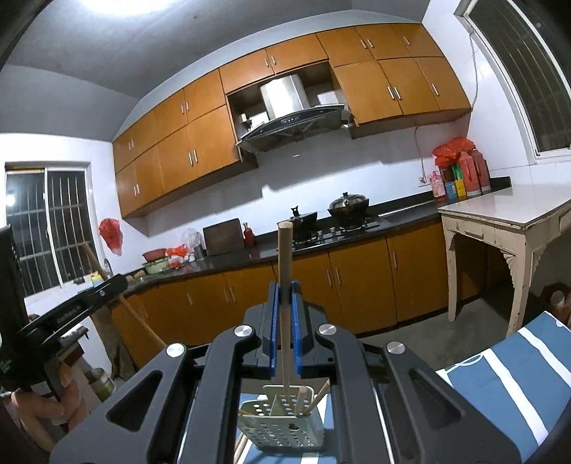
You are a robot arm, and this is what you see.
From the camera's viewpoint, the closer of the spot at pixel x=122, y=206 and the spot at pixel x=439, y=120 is the spot at pixel x=439, y=120.
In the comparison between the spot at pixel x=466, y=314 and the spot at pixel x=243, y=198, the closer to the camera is the spot at pixel x=466, y=314.
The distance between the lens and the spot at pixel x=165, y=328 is 5 ft.
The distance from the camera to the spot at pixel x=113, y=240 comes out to 6 ft.
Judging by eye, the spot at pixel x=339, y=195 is 6 ft from the camera.
